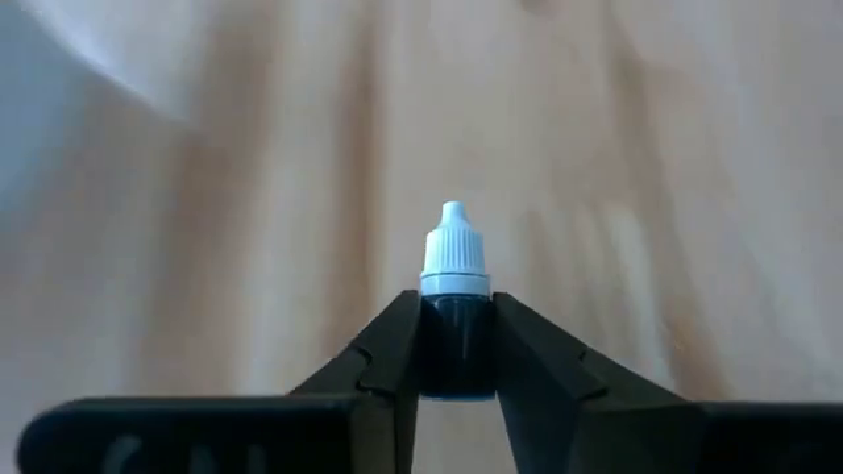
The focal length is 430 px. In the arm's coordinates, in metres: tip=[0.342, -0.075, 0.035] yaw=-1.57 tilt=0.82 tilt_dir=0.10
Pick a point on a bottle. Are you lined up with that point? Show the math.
Bottle: pixel (457, 311)
Spot straight below the gripper: (464, 315)
Error right in the picture ~ -0.001 m
Error up in the picture ~ -0.003 m
Picture right, in the arm's axes = (cos(yaw), sin(yaw)) = (cos(-1.57), sin(-1.57)) = (0.001, -1.000)
Picture up, in the arm's axes = (-sin(yaw), cos(yaw)) = (1.000, 0.001)
Move = error right * picture right + error up * picture up = -0.001 * (0.001, -1.000) + (-0.003) * (1.000, 0.001) = (-0.003, 0.001) m
New position = tip + move = (0.342, -0.075) + (-0.003, 0.001) = (0.339, -0.074) m
Distance to move = sqrt((-0.003)**2 + 0.001**2) = 0.003 m
Lined up (within 0.02 m)? 0.003 < 0.02, so yes
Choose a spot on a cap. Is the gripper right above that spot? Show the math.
Cap: pixel (455, 275)
Spot straight below the gripper: (464, 315)
Error right in the picture ~ -0.002 m
Error up in the picture ~ 0.005 m
Picture right, in the arm's axes = (cos(yaw), sin(yaw)) = (cos(-1.57), sin(-1.57)) = (0.001, -1.000)
Picture up, in the arm's axes = (-sin(yaw), cos(yaw)) = (1.000, 0.001)
Move = error right * picture right + error up * picture up = -0.002 * (0.001, -1.000) + 0.005 * (1.000, 0.001) = (0.005, 0.002) m
New position = tip + move = (0.342, -0.075) + (0.005, 0.002) = (0.347, -0.073) m
Distance to move = sqrt(0.005**2 + 0.002**2) = 0.005 m
Lined up (within 0.02 m)? 0.005 < 0.02, so yes
